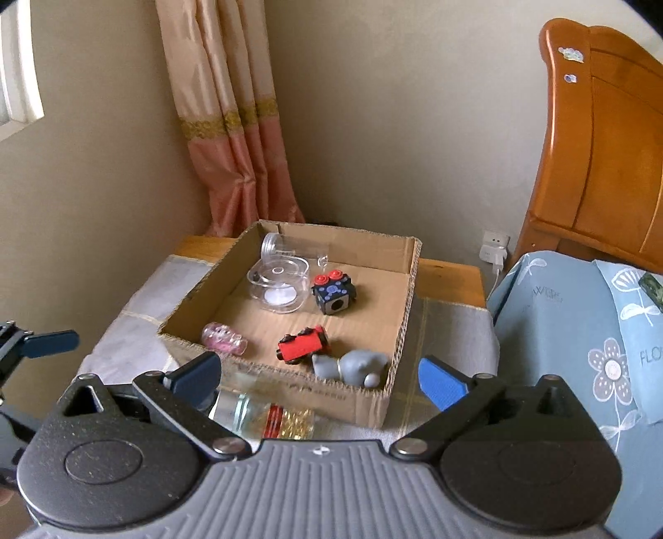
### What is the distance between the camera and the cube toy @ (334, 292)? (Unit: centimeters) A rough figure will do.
~39cm

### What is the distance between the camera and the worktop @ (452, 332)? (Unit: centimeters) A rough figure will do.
~38cm

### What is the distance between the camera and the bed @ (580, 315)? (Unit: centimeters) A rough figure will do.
~49cm

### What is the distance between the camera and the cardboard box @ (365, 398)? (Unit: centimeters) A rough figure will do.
~25cm

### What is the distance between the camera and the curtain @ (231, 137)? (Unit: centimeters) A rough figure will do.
~64cm

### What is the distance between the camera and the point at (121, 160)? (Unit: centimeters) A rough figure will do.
~54cm

